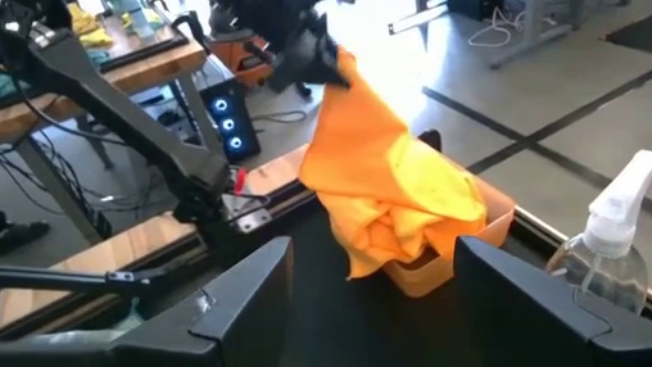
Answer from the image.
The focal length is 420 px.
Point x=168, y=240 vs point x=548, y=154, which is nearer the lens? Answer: point x=168, y=240
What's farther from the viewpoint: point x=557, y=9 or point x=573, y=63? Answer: point x=557, y=9
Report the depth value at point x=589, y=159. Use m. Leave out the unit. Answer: 1.90
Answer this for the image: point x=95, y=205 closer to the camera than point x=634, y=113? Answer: Yes.
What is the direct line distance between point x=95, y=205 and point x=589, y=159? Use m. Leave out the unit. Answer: 2.19
